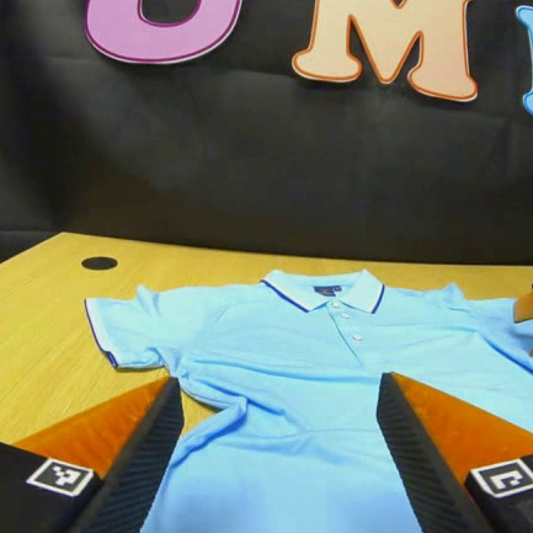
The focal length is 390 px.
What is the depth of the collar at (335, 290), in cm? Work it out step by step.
Real size ≈ 15.2 cm
Edges: (269, 288), (383, 292)
Apparent size = √((383 - 269)² + (292 - 288)²) = 114 px
Depth = focal length × real size / apparent size = 390 × 15.2 / 114 = 52.0 cm
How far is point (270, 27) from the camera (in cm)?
55.3
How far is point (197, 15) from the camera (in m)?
0.535
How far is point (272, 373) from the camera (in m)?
0.296
